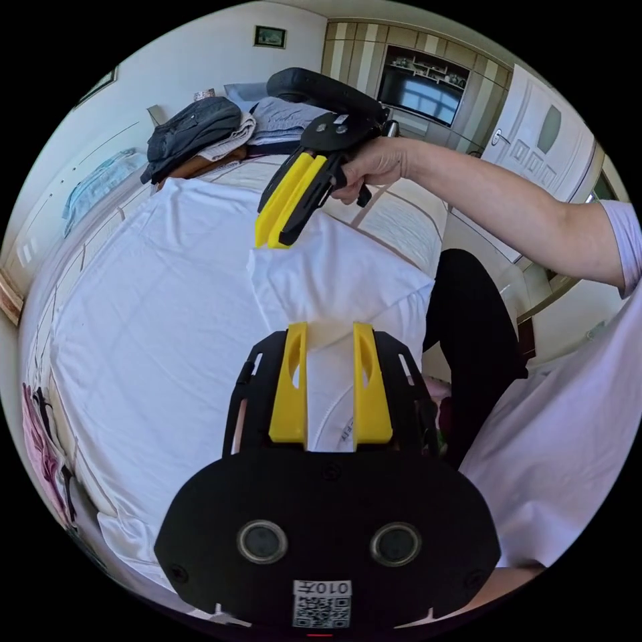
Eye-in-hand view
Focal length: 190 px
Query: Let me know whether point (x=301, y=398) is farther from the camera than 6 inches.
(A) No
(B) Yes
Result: A
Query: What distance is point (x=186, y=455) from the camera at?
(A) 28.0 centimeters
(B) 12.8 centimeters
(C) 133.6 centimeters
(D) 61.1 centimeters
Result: B
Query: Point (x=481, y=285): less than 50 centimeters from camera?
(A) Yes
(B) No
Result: A
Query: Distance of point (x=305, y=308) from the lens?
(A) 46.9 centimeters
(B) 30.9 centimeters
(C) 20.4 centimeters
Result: C
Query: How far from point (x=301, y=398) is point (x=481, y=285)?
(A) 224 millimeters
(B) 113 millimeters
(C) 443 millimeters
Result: C
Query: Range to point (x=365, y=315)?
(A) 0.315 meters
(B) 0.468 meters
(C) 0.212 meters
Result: C
